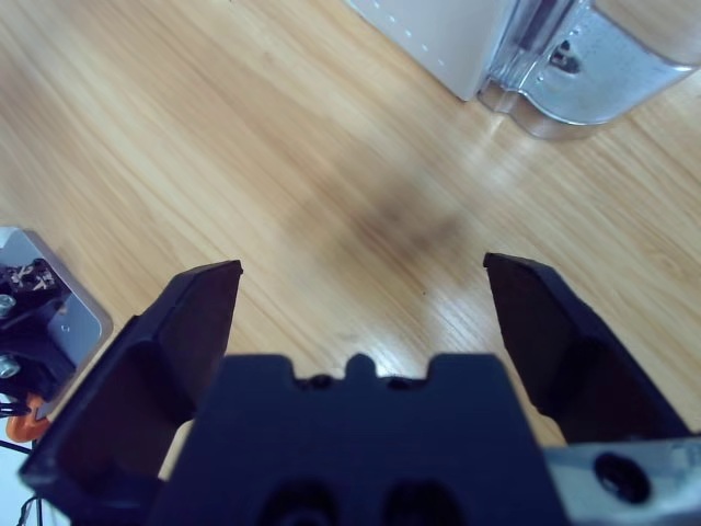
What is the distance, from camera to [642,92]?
0.129 meters

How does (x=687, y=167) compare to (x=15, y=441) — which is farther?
(x=15, y=441)

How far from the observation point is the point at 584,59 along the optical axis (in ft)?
0.394

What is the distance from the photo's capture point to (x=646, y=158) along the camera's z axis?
0.177m

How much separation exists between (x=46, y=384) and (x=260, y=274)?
184 millimetres

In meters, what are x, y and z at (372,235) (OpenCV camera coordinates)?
(0.009, -0.027, 0.204)

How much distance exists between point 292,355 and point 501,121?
0.193 meters

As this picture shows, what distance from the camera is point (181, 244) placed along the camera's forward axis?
22.5cm

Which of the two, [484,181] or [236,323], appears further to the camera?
[236,323]

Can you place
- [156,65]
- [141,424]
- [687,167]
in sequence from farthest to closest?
[156,65], [687,167], [141,424]

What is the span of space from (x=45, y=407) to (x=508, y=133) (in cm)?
38.1

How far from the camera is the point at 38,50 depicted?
0.769ft

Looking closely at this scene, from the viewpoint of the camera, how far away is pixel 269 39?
206mm

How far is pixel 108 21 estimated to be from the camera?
0.732 feet

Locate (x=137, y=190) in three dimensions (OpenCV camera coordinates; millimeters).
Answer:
(-156, -62, 228)

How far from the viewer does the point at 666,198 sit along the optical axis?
0.177 metres

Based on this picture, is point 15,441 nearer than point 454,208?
No

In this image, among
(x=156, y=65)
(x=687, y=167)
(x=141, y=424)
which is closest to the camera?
(x=141, y=424)

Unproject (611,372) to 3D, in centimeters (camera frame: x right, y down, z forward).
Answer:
(5.4, 2.0, 6.8)

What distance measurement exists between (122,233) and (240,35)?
0.158 metres

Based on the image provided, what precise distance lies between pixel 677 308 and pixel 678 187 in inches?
2.65

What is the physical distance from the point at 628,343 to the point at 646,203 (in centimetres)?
8.0

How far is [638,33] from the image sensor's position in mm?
98
